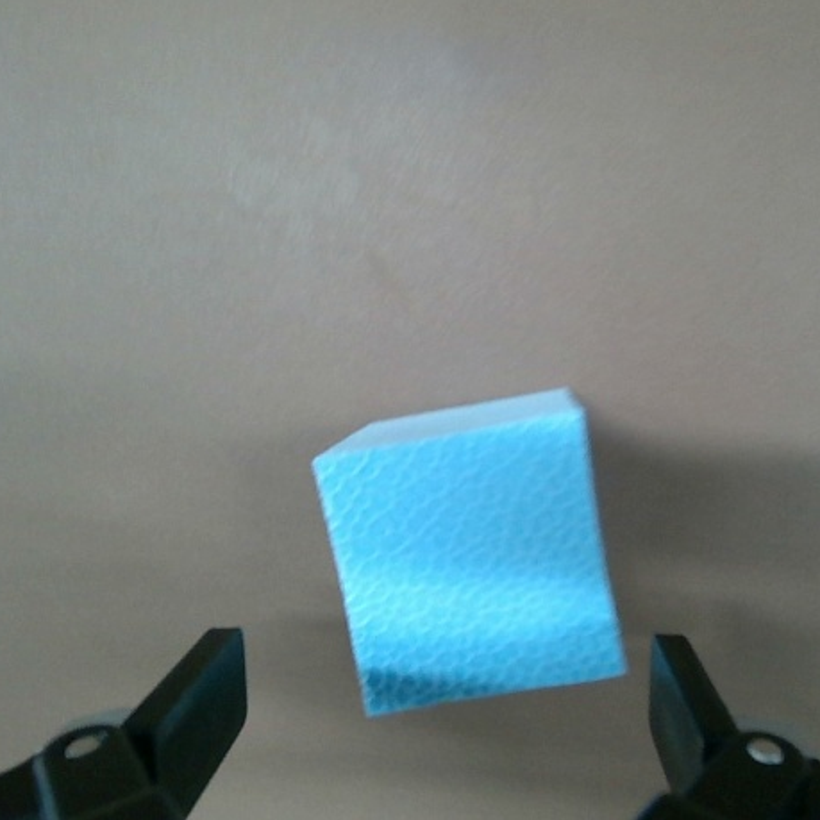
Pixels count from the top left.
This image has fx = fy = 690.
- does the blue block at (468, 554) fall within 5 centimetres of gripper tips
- yes
